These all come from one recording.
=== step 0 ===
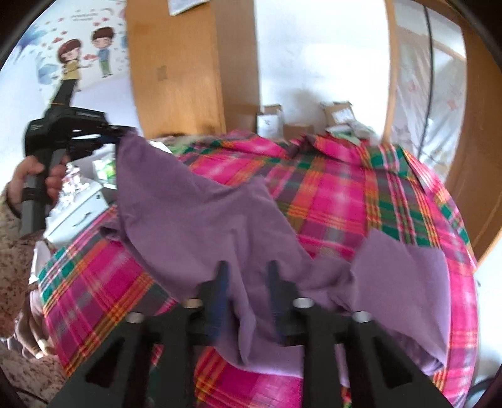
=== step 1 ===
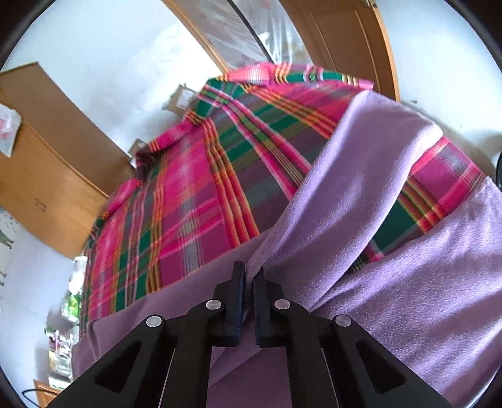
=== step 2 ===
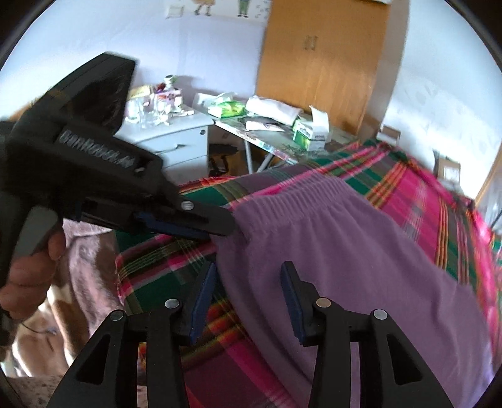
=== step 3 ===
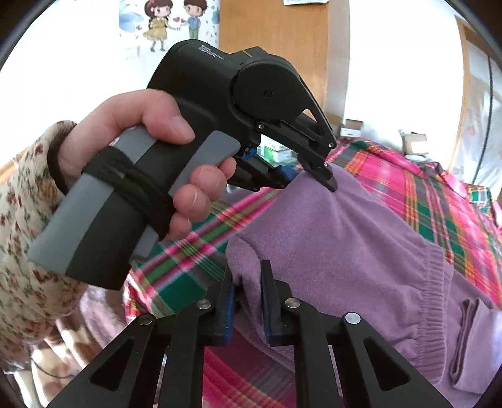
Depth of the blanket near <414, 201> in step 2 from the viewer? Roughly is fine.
I'd estimate 25 cm.
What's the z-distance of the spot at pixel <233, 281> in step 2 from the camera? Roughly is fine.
Looks like 12 cm.
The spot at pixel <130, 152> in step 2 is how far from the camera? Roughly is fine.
Maybe 6 cm.
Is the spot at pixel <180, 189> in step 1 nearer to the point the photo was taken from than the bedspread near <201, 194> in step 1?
No
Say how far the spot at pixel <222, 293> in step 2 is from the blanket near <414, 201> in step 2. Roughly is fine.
I get 35 cm.
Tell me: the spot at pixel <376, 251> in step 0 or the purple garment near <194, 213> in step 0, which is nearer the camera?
Going with the spot at pixel <376, 251> in step 0.
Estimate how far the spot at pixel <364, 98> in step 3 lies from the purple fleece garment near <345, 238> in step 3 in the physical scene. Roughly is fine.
Close to 150 cm.
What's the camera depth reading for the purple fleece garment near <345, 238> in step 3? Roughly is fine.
Around 13 cm.
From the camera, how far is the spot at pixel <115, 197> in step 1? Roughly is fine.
Somewhere near 48 cm.
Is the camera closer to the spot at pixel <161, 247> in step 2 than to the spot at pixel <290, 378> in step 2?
No
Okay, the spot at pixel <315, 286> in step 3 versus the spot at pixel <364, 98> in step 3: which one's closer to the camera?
It's the spot at pixel <315, 286> in step 3.
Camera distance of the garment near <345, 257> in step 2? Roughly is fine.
It's 13 cm away.
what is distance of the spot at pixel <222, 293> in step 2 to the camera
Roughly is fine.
Around 12 cm.
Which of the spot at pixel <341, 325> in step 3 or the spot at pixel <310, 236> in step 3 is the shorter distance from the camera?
The spot at pixel <341, 325> in step 3 is the nearer one.
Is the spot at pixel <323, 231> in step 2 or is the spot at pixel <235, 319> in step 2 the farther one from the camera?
That's the spot at pixel <323, 231> in step 2.
